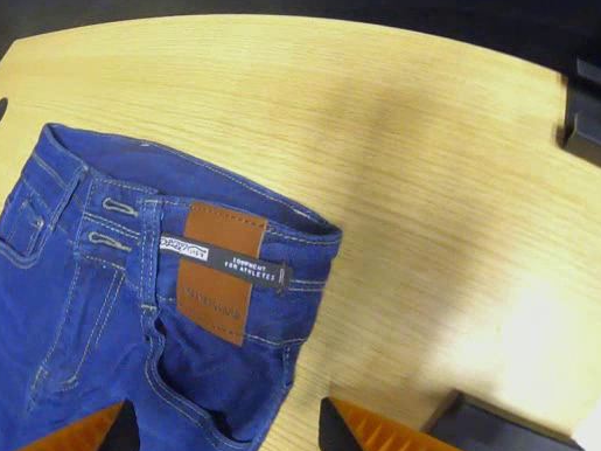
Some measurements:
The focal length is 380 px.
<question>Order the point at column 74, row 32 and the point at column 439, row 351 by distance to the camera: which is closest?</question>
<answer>The point at column 439, row 351.</answer>
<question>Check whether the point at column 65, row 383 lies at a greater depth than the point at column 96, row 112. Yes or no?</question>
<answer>No.</answer>
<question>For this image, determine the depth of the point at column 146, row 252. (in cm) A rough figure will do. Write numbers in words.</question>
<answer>Seventeen centimetres.</answer>
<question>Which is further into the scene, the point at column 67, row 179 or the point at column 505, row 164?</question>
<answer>The point at column 67, row 179.</answer>
